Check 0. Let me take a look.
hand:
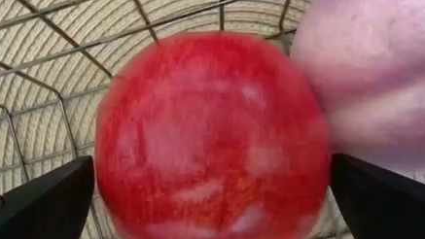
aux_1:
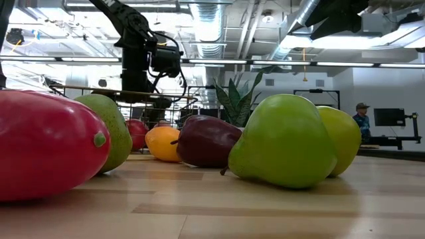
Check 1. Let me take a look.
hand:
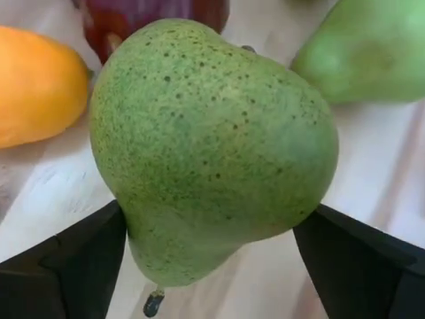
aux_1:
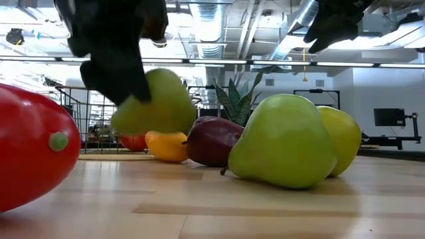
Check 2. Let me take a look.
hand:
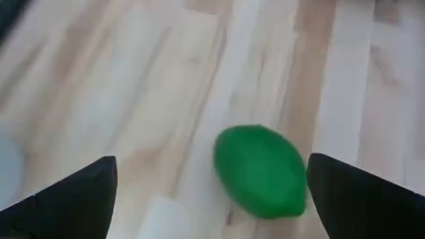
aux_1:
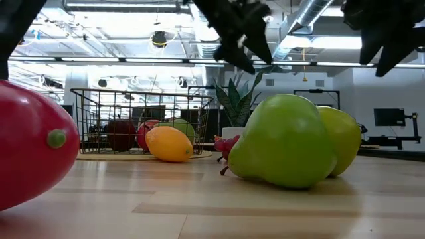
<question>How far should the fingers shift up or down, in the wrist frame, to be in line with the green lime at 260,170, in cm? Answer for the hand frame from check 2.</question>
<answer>6.6 centimetres down</answer>
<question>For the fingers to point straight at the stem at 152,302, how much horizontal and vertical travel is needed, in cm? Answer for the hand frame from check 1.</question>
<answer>2.7 centimetres to the left, 7.5 centimetres down</answer>
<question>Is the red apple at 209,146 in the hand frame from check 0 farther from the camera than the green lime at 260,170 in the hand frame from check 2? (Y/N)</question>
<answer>N</answer>
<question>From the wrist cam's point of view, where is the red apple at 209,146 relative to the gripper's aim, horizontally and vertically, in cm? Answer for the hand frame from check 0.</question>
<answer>0.3 centimetres to the left, 1.9 centimetres up</answer>
